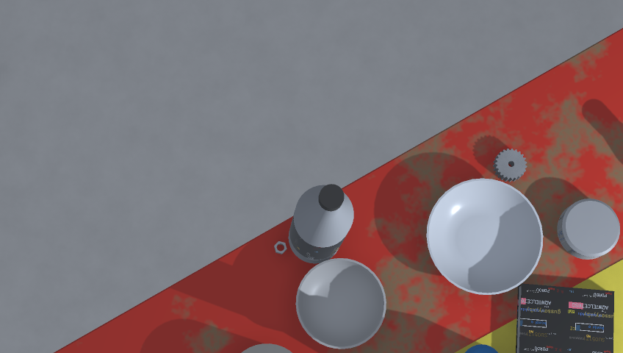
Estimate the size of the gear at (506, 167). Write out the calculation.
Real span ≈ 4.9 cm
Opposite edges: (497, 177), (520, 154)
Span in pixels = √((520 - 497)² + (177 - 154)²) = 33 px
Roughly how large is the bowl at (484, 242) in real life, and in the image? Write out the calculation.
Real span ≈ 16.6 cm
Opposite edges: (484, 179), (484, 294)
Span in pixels = 294 - 179 = 115 px
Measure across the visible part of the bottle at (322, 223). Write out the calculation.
Real span ≈ 7.2 cm
Opposite edges: (295, 210), (345, 235)
Span in pixels = √((345 - 295)² + (235 - 210)²) = 56 px
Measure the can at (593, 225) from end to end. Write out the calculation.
Real span ≈ 8.9 cm
Opposite edges: (563, 246), (614, 212)
Span in pixels = √((614 - 563)² + (246 - 212)²) = 61 px
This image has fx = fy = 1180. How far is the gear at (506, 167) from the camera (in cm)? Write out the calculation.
Distance from the camera = focal length · real span / span in pixels = 1180 · 4.9 / 33 = 175.2 cm
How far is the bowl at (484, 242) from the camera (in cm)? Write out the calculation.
Distance from the camera = focal length · real span / span in pixels = 1180 · 16.6 / 115 = 170.3 cm
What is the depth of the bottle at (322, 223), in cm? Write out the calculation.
Distance from the camera = focal length · real span / span in pixels = 1180 · 7.2 / 56 = 151.7 cm
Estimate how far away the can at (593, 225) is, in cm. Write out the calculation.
Distance from the camera = focal length · real span / span in pixels = 1180 · 8.9 / 61 = 172.2 cm
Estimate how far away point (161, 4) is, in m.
2.456
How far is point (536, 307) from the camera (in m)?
1.676
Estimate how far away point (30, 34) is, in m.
2.423
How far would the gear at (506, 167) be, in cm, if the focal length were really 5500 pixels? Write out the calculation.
Distance from the camera = focal length · real span / span in pixels = 5500 · 4.9 / 33 = 816.7 cm
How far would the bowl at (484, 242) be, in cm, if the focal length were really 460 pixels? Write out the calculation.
Distance from the camera = focal length · real span / span in pixels = 460 · 16.6 / 115 = 66.4 cm
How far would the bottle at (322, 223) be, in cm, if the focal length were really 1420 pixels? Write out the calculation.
Distance from the camera = focal length · real span / span in pixels = 1420 · 7.2 / 56 = 182.6 cm
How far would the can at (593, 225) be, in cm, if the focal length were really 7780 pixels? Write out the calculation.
Distance from the camera = focal length · real span / span in pixels = 7780 · 8.9 / 61 = 1135.1 cm
